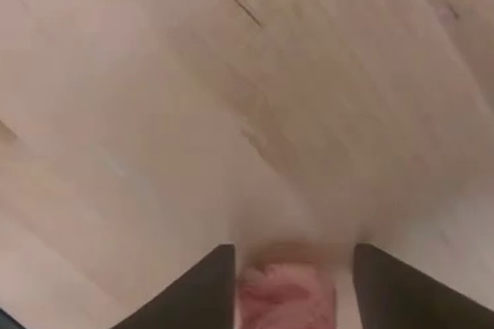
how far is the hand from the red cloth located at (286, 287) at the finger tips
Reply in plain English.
The red cloth located at (286, 287) lies roughly 0.9 cm from the fingertips.
